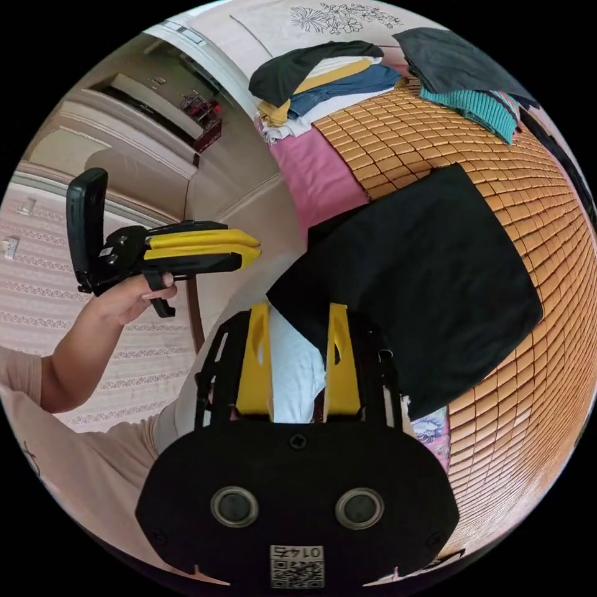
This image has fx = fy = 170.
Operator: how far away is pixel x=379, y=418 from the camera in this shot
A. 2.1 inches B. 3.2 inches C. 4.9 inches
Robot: A. 2.1 inches
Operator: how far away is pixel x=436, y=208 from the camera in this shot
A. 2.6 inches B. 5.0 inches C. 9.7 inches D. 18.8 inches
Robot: B. 5.0 inches
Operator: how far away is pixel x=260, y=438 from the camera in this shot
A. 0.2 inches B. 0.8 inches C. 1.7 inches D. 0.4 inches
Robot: C. 1.7 inches
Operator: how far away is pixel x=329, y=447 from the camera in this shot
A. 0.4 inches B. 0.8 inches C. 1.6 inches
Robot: C. 1.6 inches
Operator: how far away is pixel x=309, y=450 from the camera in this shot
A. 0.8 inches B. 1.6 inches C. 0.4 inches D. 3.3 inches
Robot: B. 1.6 inches
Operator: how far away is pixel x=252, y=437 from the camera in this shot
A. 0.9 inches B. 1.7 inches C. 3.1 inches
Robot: B. 1.7 inches
